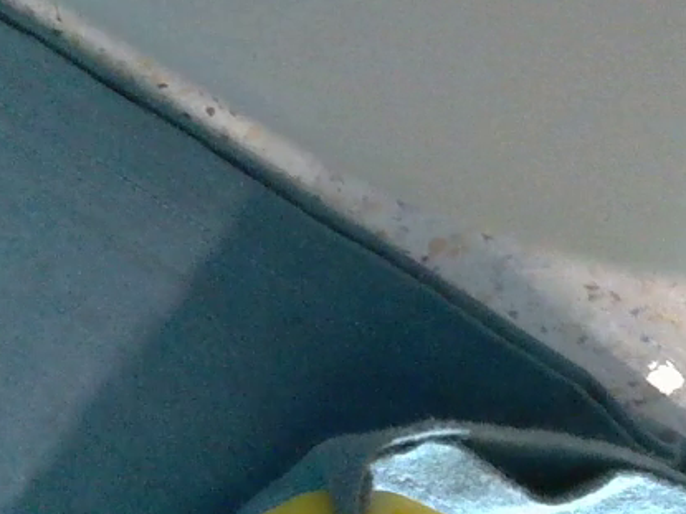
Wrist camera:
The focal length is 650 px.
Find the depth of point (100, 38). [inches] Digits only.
4.9
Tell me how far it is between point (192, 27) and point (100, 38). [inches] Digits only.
0.7
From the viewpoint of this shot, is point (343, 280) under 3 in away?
no
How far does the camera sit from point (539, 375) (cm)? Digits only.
13.8
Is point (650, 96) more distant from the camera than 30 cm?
no
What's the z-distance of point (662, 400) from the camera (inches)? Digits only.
5.5
